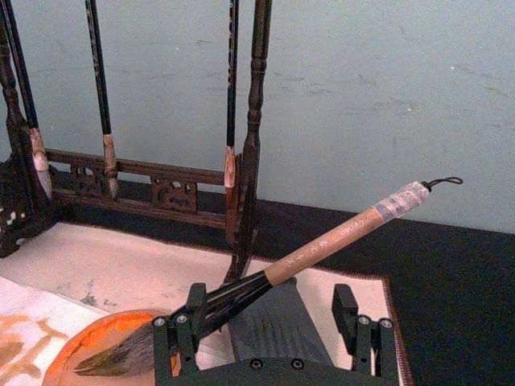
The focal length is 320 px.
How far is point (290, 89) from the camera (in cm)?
42.7
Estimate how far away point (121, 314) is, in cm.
25.9
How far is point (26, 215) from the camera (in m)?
0.359
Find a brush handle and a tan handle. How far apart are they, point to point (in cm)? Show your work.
Brush handle: at (412, 195), depth ≈ 19.5 cm
Tan handle: at (362, 224), depth ≈ 19.8 cm
Offset in the image plane ≈ 3.5 cm
Depth offset = 19.8 - 19.5 = 0.3 cm
Straight-line distance = √(offset in the image plane² + depth offset²) = √(3.5² + 0.3²) = 3.5 cm
